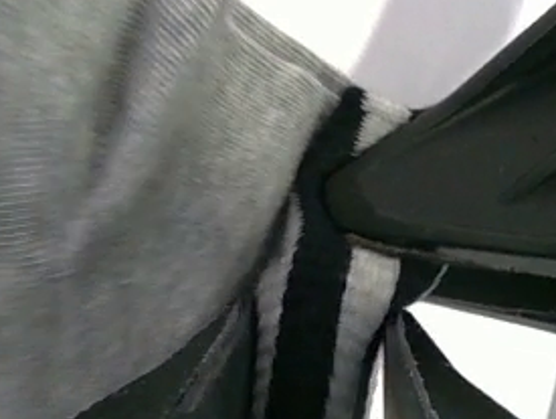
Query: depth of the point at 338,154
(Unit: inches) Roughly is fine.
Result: 6
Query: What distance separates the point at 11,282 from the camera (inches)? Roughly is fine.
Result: 5
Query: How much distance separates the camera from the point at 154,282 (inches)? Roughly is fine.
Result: 6
